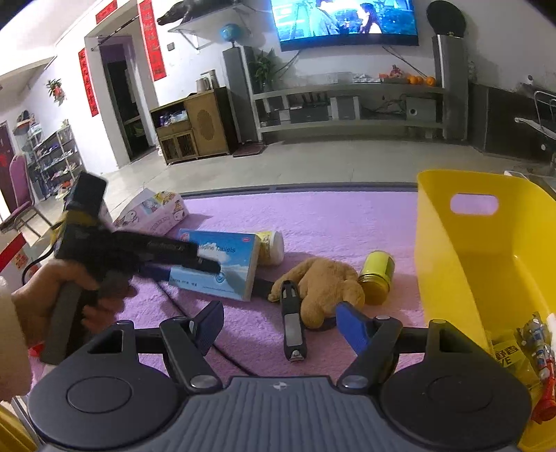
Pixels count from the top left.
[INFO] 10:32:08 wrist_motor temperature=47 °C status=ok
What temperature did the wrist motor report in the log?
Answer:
47 °C
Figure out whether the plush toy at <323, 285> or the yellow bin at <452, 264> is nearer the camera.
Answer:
yellow bin
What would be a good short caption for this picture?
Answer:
Robot gripper over a cluttered tabletop
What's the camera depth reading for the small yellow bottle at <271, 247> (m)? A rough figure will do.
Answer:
0.3
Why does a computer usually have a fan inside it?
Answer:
The fan moves air over the hot parts to keep them from overheating.
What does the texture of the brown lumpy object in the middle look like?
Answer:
It looks soft and fuzzy, like plush fabric.
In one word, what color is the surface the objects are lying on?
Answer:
Purple
